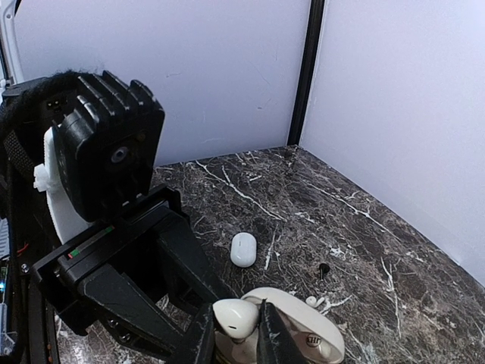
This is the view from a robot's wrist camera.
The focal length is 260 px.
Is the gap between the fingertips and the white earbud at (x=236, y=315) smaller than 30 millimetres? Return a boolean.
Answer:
true
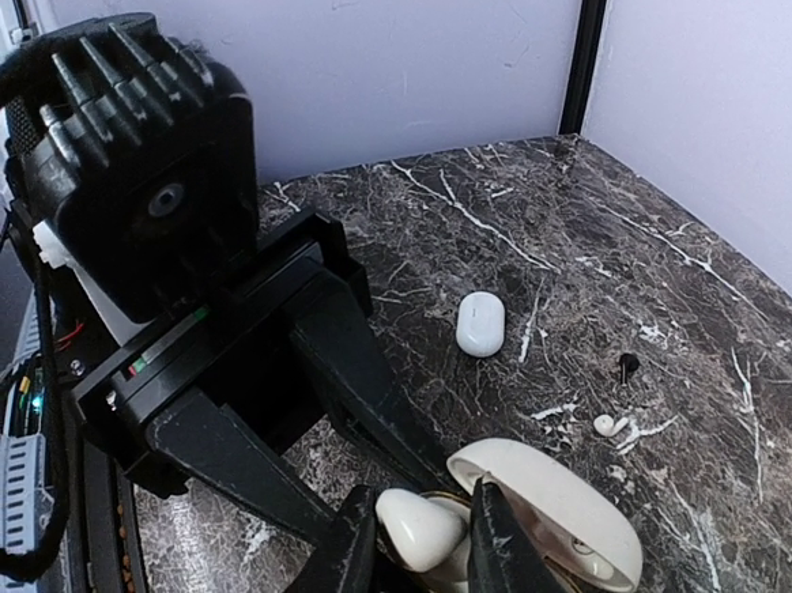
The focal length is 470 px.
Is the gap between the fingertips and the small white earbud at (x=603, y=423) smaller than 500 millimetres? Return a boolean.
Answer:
true
